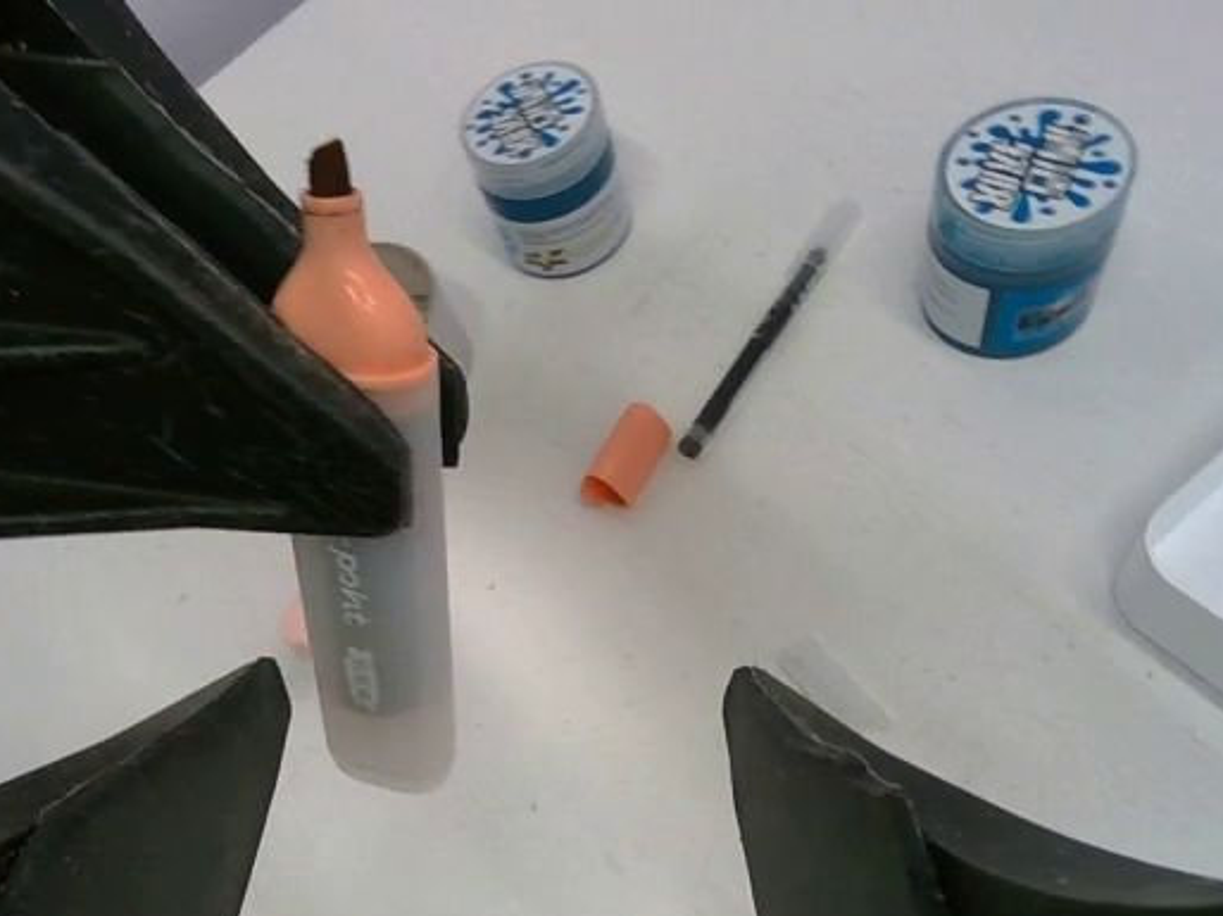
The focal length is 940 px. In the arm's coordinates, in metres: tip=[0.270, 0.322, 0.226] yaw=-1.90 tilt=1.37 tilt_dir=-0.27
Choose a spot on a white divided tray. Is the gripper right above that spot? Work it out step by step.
White divided tray: pixel (1205, 536)
Spot straight below the gripper: (688, 893)
Gap right in the picture ~ 0.188 m
Gap up in the picture ~ 0.111 m
Picture right, in the arm's axes = (cos(yaw), sin(yaw)) = (cos(-1.90), sin(-1.90)) = (-0.323, -0.946)
Picture up, in the arm's axes = (-sin(yaw), cos(yaw)) = (0.946, -0.323)
Move = gap right * picture right + gap up * picture up = 0.188 * (-0.323, -0.946) + 0.111 * (0.946, -0.323) = (0.044, -0.214) m
Goal = tip + move = (0.270, 0.322) + (0.044, -0.214) = (0.314, 0.108) m
Distance to move = sqrt(0.044**2 + (-0.214)**2) = 0.218 m
Lined up (within 0.02 m)? 0.218 >= 0.02, so no
